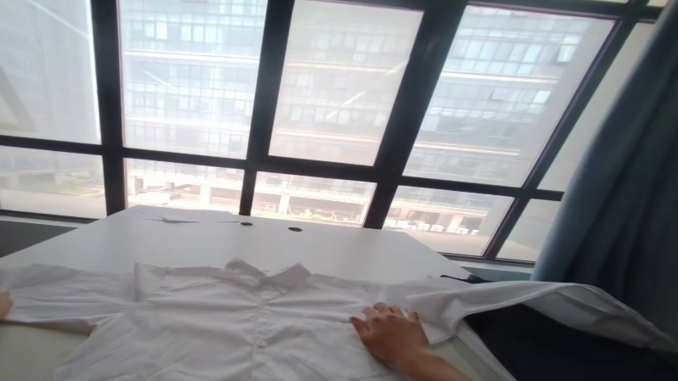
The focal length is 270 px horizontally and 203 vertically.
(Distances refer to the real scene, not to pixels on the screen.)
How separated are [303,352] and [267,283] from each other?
211mm

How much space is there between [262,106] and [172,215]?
3.029ft

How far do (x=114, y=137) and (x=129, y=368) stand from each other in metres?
1.59

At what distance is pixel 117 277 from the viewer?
43.1cm

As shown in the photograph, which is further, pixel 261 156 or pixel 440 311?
pixel 261 156

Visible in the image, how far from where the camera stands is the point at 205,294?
1.478ft

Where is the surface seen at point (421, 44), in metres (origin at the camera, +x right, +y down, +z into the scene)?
(0.378, -0.977, 1.701)

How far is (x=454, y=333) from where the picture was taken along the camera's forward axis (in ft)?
1.71

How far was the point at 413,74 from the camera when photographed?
5.534 feet

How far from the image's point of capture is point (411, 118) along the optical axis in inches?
67.49

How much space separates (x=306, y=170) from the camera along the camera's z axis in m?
1.57

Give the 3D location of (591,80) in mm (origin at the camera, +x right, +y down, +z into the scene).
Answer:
(1312, -768, 2048)

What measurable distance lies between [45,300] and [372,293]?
616mm

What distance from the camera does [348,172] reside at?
1659 mm

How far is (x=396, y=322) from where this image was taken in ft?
1.40

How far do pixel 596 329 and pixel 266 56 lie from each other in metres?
1.73

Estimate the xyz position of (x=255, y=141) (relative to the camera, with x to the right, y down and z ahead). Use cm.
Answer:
(-46.5, -36.8, 150.1)

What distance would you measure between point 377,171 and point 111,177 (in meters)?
1.60

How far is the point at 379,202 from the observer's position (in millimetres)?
1809
